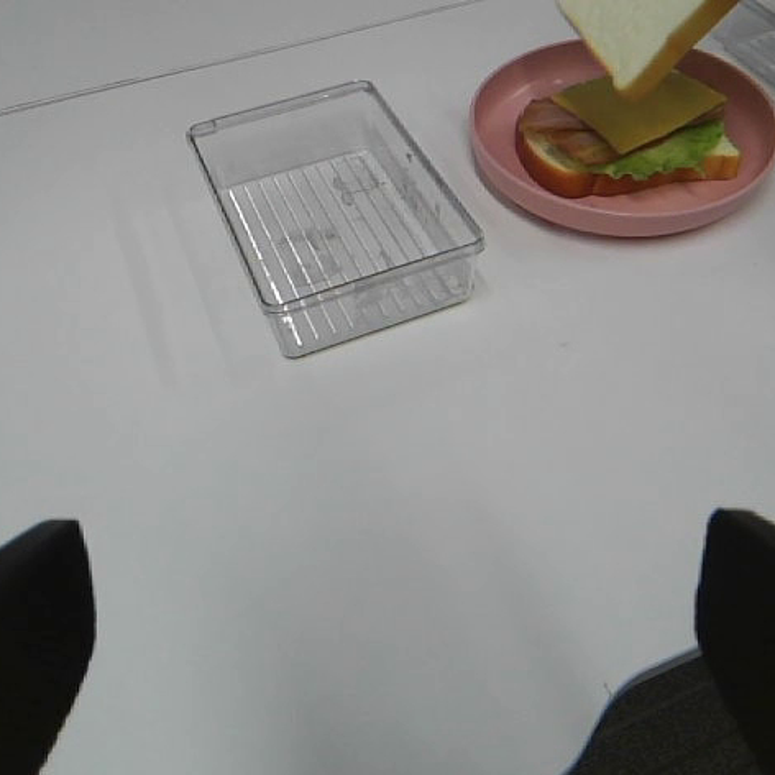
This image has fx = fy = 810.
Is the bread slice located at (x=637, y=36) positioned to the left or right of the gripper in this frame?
right
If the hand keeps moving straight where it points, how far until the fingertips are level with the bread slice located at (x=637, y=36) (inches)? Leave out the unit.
16
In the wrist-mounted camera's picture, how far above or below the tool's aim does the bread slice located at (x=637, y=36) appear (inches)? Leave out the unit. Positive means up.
+3
